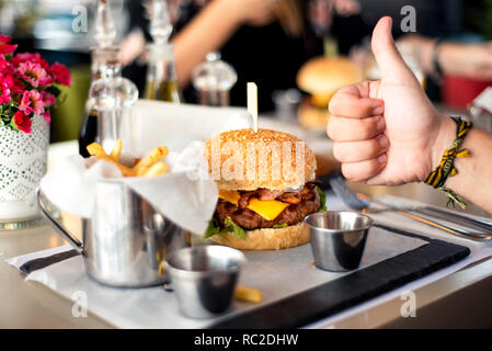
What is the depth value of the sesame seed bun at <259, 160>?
85.2 centimeters

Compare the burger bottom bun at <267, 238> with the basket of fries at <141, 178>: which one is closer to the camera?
The basket of fries

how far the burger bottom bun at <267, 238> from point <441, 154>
19.3 centimeters

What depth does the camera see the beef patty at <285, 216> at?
86.0 centimeters

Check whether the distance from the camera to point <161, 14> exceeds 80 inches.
No

